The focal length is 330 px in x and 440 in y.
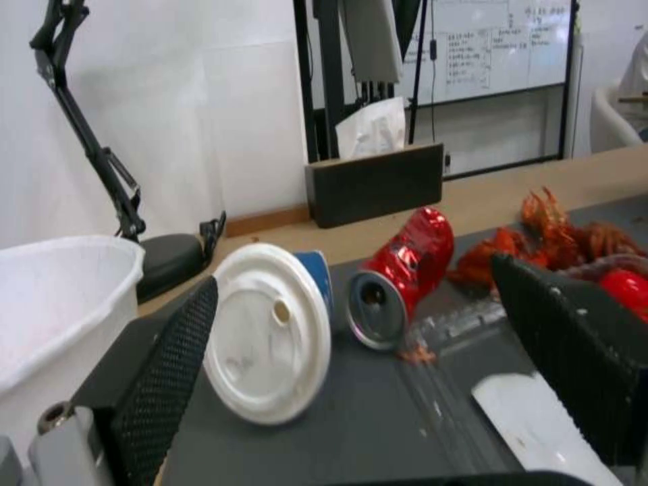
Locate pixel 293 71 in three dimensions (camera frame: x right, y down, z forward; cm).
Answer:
(-5.4, -22.5, 55.8)

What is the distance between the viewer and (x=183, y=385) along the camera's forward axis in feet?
0.305

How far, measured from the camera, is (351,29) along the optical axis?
1380 millimetres

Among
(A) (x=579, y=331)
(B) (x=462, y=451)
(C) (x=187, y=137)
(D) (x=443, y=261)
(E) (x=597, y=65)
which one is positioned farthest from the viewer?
(E) (x=597, y=65)

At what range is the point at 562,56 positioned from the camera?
2.541 m

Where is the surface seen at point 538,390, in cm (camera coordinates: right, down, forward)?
(13.5, 6.8, 20.5)

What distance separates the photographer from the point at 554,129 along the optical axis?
9.341 ft

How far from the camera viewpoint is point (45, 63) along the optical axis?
457 mm

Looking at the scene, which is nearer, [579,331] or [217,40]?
[579,331]

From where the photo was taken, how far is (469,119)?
2696 mm

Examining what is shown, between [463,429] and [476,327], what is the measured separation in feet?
0.280

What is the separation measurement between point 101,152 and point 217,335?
15.02 inches

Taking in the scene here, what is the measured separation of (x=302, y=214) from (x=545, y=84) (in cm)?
280.5

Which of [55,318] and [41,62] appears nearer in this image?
[55,318]

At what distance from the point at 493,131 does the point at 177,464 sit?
122.06 inches

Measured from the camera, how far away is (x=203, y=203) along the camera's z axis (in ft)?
2.038

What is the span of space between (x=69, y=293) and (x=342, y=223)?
376 millimetres

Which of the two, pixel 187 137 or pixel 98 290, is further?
pixel 187 137

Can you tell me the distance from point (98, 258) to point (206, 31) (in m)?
0.400

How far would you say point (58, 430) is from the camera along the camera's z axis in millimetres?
62

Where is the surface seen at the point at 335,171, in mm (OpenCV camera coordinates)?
(18, -92, 527)

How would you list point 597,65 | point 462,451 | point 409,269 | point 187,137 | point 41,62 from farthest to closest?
point 597,65 > point 187,137 > point 41,62 > point 409,269 > point 462,451

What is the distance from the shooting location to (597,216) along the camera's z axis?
1.462 feet
